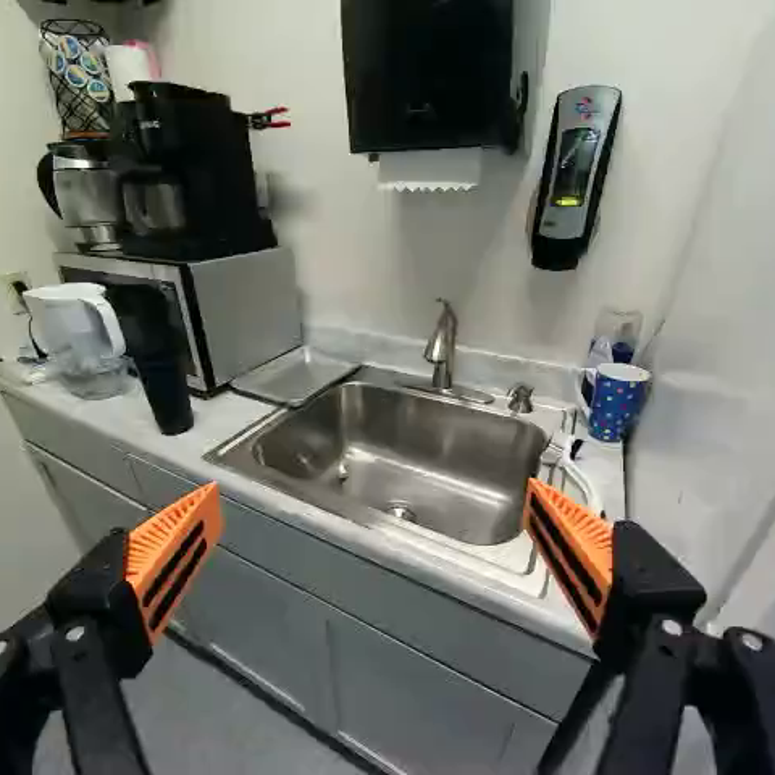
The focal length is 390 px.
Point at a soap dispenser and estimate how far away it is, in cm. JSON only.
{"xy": [577, 176], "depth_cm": 66.1}
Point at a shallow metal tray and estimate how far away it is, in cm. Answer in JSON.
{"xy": [294, 377], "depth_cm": 102.4}
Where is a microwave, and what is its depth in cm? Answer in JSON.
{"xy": [244, 315], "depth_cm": 96.8}
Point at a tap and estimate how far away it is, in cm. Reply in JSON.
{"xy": [439, 343], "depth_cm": 87.9}
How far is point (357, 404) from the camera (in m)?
1.016
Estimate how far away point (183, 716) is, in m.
1.042
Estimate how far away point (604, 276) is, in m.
0.783
